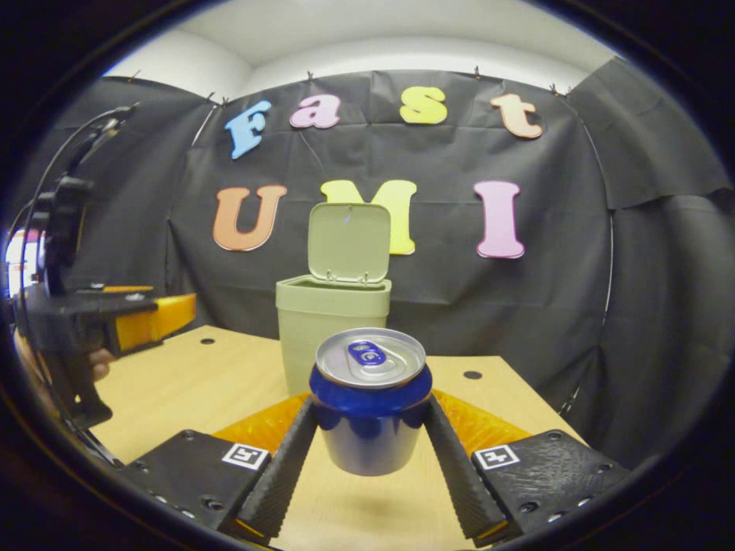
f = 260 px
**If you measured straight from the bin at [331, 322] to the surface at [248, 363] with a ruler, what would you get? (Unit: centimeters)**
41.2cm or so.

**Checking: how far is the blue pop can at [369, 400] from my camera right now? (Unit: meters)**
I'd estimate 0.094m.

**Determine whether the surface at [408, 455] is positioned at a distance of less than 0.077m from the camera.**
No.

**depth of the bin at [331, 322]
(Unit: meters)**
0.405m.

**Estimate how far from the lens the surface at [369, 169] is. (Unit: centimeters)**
It's roughly 86.5cm from the lens.

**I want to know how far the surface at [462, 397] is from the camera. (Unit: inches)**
Maybe 19.5in.

